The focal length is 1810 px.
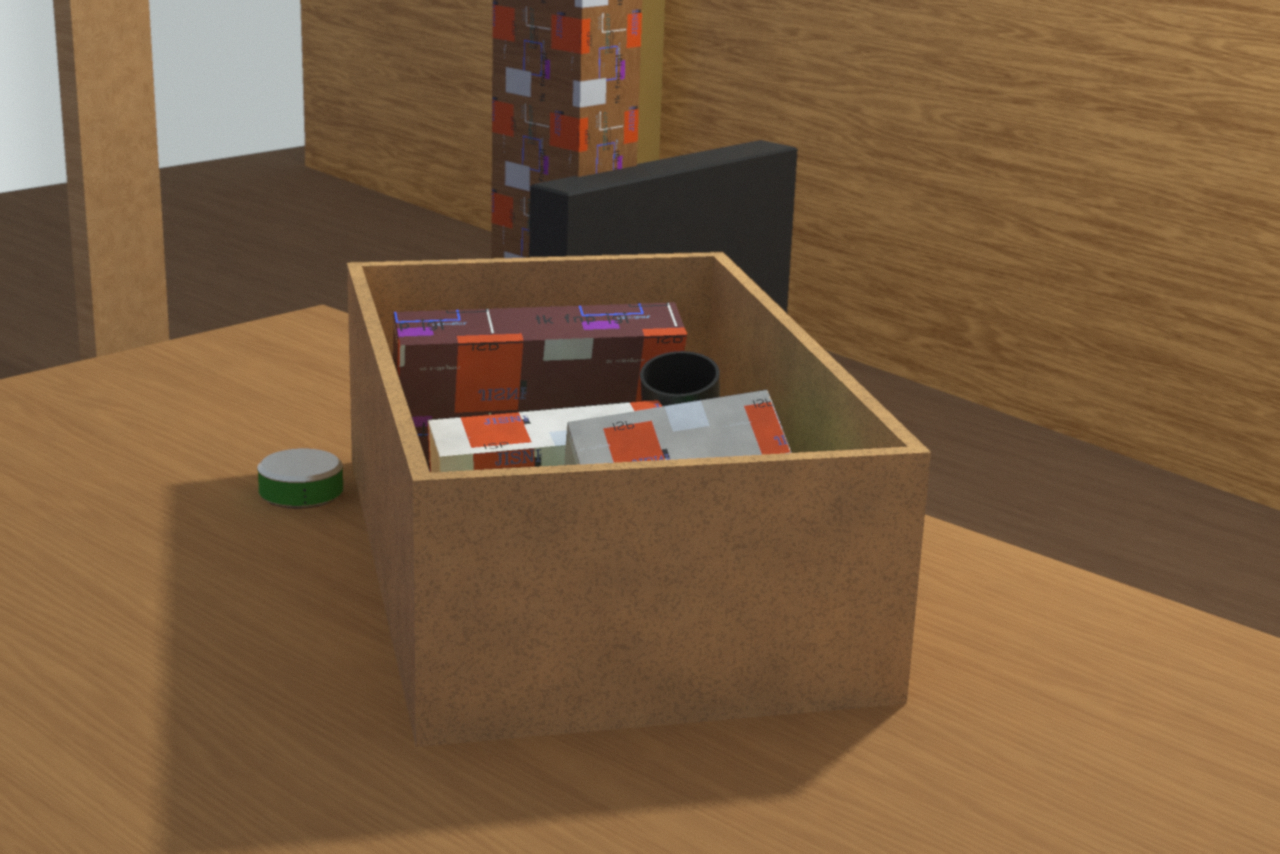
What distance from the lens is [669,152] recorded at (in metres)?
5.154

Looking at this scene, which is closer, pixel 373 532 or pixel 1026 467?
pixel 373 532

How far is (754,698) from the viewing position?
1443mm

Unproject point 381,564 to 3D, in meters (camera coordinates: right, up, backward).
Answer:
(-0.231, -0.123, -1.621)

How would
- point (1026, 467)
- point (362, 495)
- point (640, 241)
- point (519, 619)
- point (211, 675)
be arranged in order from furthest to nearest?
point (1026, 467)
point (640, 241)
point (362, 495)
point (211, 675)
point (519, 619)

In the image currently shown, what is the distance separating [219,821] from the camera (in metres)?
1.284

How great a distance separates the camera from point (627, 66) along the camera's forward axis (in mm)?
2984

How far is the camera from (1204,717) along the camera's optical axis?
4.834 feet

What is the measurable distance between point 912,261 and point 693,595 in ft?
10.657

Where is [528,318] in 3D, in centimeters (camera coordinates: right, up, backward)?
(-10.8, 10.5, -175.4)

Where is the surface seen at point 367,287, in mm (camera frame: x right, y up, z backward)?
(-267, 137, -1777)

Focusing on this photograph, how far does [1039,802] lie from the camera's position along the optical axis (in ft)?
4.408

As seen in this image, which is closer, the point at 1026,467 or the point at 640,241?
the point at 640,241

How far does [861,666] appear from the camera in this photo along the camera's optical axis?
145.6cm

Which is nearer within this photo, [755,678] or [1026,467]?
[755,678]

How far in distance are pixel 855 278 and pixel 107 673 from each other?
3.417 meters

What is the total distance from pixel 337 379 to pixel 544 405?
1.602 ft

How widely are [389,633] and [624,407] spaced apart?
28.5 cm

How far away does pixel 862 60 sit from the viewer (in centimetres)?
452.8

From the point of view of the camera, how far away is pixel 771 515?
4.558ft

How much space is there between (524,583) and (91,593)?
0.479m

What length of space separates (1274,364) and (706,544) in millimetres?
2762

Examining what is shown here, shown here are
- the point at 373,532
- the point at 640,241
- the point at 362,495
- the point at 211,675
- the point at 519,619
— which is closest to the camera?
the point at 519,619
